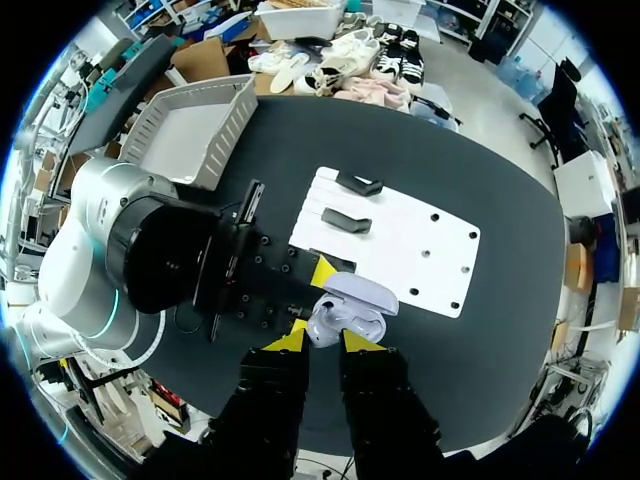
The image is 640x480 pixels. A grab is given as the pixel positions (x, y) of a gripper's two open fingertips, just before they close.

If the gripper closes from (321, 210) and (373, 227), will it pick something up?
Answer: Yes

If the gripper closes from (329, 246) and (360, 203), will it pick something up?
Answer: No

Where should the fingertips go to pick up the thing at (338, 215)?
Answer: [[340, 238], [349, 211]]

